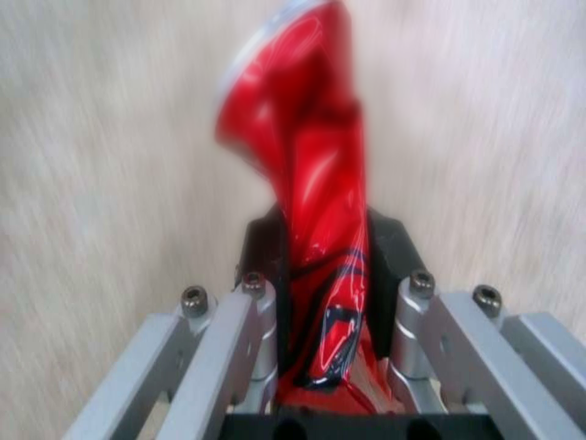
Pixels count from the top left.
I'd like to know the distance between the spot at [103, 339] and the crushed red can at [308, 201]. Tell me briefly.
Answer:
Approximately 19.3 cm.
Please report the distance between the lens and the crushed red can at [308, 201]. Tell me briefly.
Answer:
Around 10.1 cm.
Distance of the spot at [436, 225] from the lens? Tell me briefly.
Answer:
Estimated at 26.7 cm.
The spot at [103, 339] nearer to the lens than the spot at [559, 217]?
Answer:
Yes
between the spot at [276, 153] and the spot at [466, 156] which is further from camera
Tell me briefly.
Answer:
The spot at [466, 156], I'd say.
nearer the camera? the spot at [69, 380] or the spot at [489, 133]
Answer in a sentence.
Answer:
The spot at [69, 380] is closest.
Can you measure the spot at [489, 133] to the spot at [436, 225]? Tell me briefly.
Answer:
Roughly 10.1 cm in a straight line.
